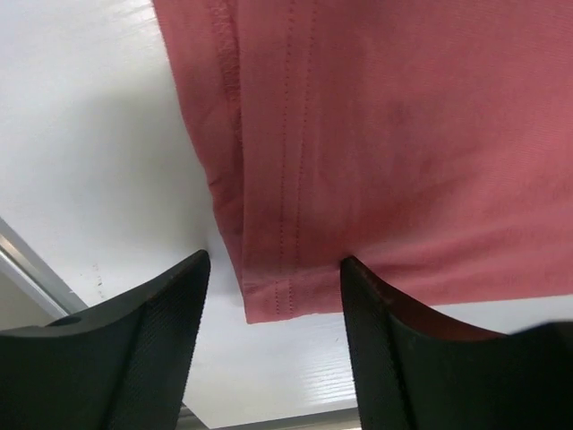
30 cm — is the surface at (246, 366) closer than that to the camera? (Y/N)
Y

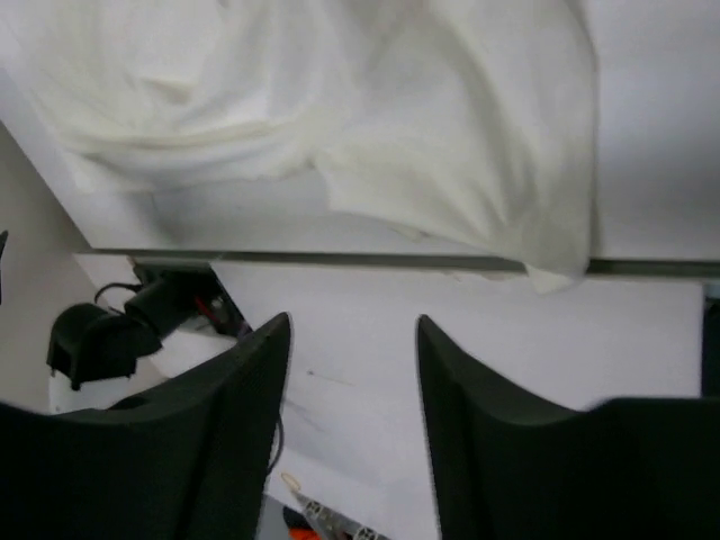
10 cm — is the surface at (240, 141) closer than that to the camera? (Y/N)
N

